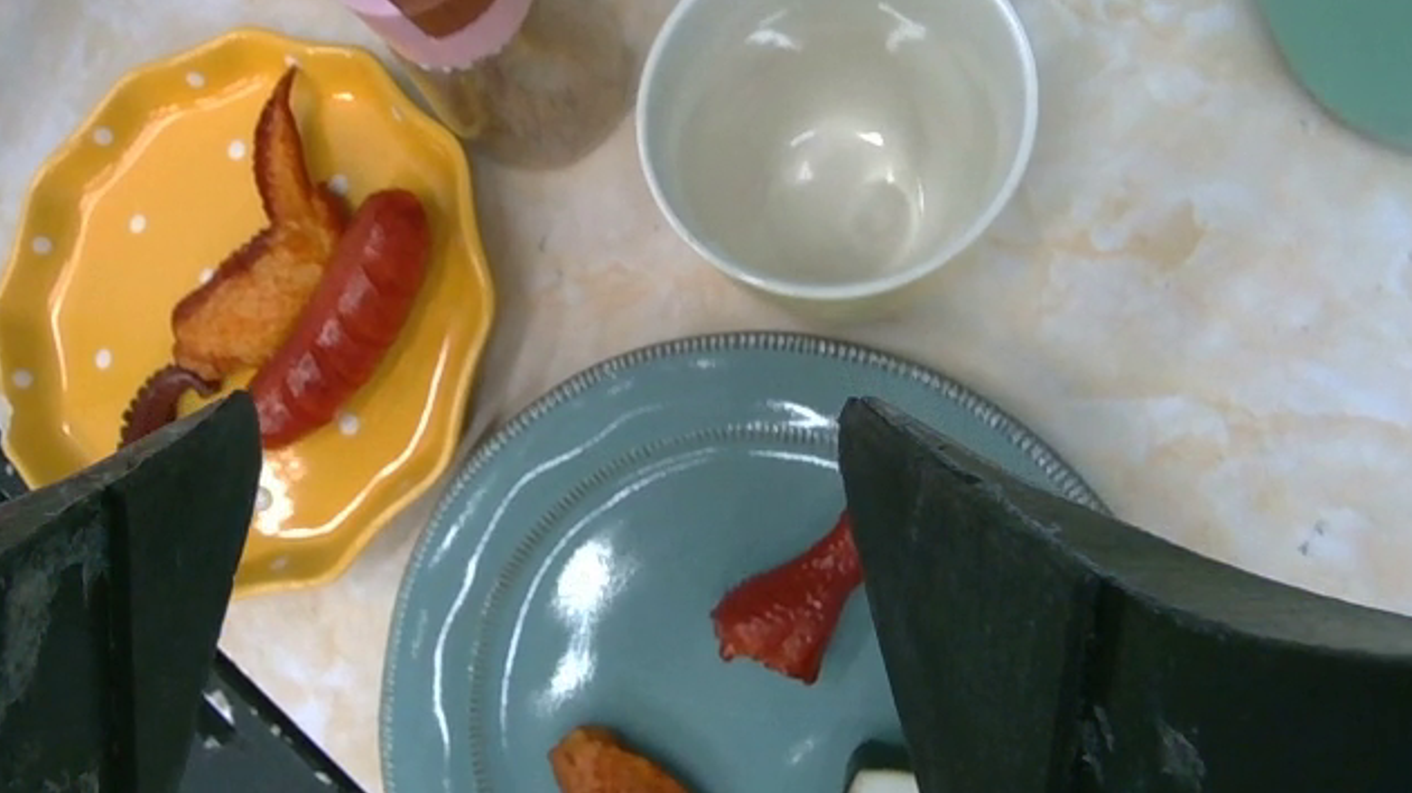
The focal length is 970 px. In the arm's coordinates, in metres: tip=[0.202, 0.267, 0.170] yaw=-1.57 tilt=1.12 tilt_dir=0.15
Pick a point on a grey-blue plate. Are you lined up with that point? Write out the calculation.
Grey-blue plate: pixel (653, 484)
Going straight down, the gripper lands at: (696, 460)
Gap right in the image ≈ -0.013 m
Gap up in the image ≈ -0.007 m
Image right, in the arm's axes = (cos(yaw), sin(yaw)) = (cos(-1.57), sin(-1.57)) = (0.001, -1.000)
Image up, in the arm's axes = (-sin(yaw), cos(yaw)) = (1.000, 0.001)
Move = gap right × image right + gap up × image up = -0.013 × (0.001, -1.000) + (-0.007) × (1.000, 0.001) = (-0.007, 0.013) m
Target = tip + move = (0.202, 0.267) + (-0.007, 0.013) = (0.195, 0.280) m
Length of the move = √((-0.007)² + 0.013²) = 0.015 m
Lined up (within 0.02 m)? 0.015 < 0.02, so yes
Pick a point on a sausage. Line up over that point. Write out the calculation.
Sausage: pixel (323, 361)
Going straight down, the gripper lands at: (696, 460)
Gap right in the image ≈ -0.111 m
Gap up in the image ≈ 0.030 m
Image right, in the arm's axes = (cos(yaw), sin(yaw)) = (cos(-1.57), sin(-1.57)) = (0.001, -1.000)
Image up, in the arm's axes = (-sin(yaw), cos(yaw)) = (1.000, 0.001)
Move = gap right × image right + gap up × image up = -0.111 × (0.001, -1.000) + 0.030 × (1.000, 0.001) = (0.030, 0.111) m
Target = tip + move = (0.202, 0.267) + (0.030, 0.111) = (0.232, 0.378) m
Length of the move = √(0.030² + 0.111²) = 0.115 m
Lined up before the move (within 0.02 m)? 0.115 ≥ 0.02, so no
